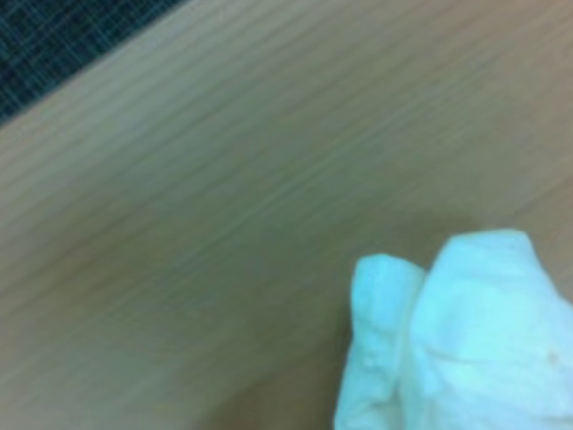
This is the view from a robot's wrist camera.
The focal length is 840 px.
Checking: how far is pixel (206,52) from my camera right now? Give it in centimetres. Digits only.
15.3
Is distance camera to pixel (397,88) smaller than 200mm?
yes
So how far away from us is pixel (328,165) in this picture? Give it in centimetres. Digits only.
15.6
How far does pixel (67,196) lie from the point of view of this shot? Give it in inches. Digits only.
6.0
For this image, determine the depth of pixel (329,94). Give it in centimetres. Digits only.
15.5
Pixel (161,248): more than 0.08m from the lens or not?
yes
